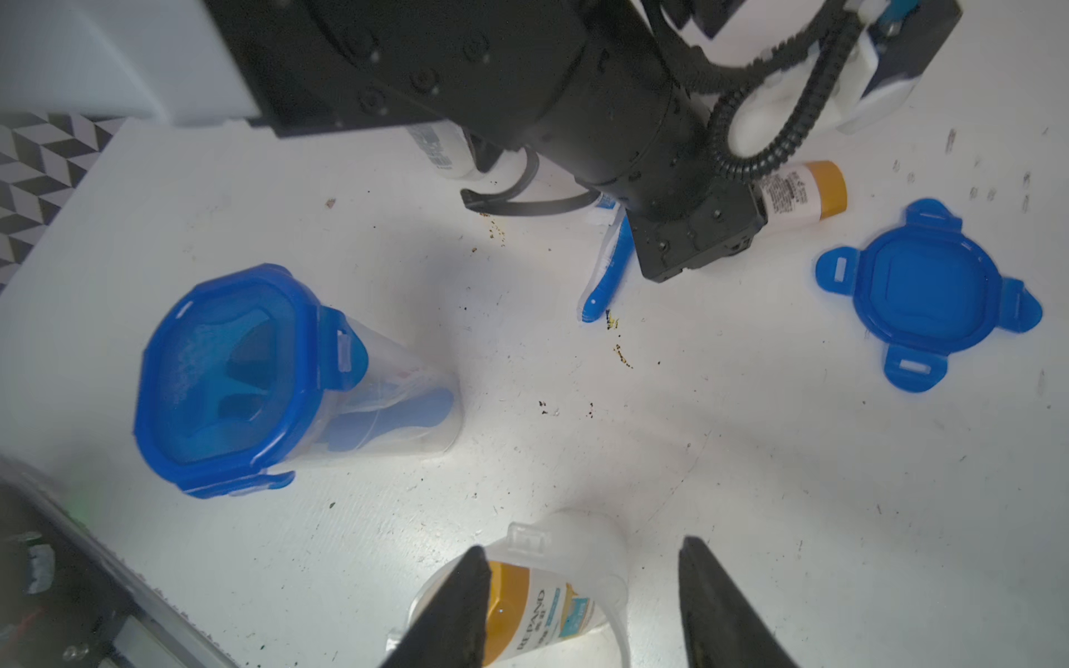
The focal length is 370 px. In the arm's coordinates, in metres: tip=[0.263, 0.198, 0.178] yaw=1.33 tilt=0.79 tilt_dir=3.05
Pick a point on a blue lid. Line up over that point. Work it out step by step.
Blue lid: pixel (246, 353)
Going straight down, the gripper lands at: (602, 513)
Gap right in the picture ≈ -0.133 m
Gap up in the picture ≈ 0.062 m
Picture right, in the arm's axes = (cos(yaw), sin(yaw)) = (cos(1.33), sin(1.33)) = (0.238, 0.971)
Picture up, in the arm's axes = (-sin(yaw), cos(yaw)) = (-0.971, 0.238)
Move = gap right × picture right + gap up × picture up = -0.133 × (0.238, 0.971) + 0.062 × (-0.971, 0.238) = (-0.092, -0.114) m
New position = tip + move = (0.263, 0.198) + (-0.092, -0.114) = (0.171, 0.084) m
Length of the move = √((-0.092)² + (-0.114)²) = 0.146 m
Already lined up (within 0.02 m)? 0.146 ≥ 0.02, so no
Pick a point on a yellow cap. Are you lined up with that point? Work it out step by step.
Yellow cap: pixel (825, 172)
Going straight down, the gripper lands at: (602, 513)
Gap right in the picture ≈ 0.159 m
Gap up in the picture ≈ 0.209 m
Picture right, in the arm's axes = (cos(yaw), sin(yaw)) = (cos(1.33), sin(1.33)) = (0.238, 0.971)
Picture up, in the arm's axes = (-sin(yaw), cos(yaw)) = (-0.971, 0.238)
Move = gap right × picture right + gap up × picture up = 0.159 × (0.238, 0.971) + 0.209 × (-0.971, 0.238) = (-0.165, 0.204) m
New position = tip + move = (0.263, 0.198) + (-0.165, 0.204) = (0.098, 0.402) m
Length of the move = √((-0.165)² + 0.204²) = 0.262 m
Lined up (within 0.02 m)? 0.262 ≥ 0.02, so no
